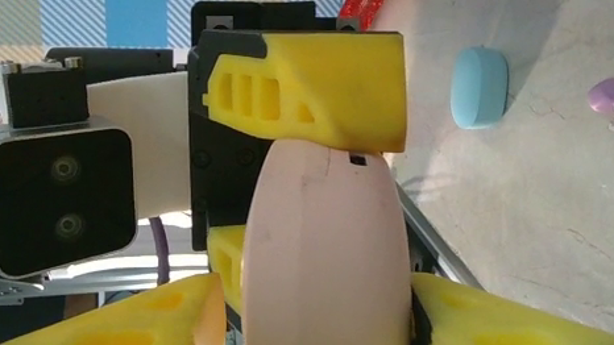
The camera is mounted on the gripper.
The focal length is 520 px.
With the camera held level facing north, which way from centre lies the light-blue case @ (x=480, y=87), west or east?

East.

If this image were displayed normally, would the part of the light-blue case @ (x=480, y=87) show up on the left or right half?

Right.

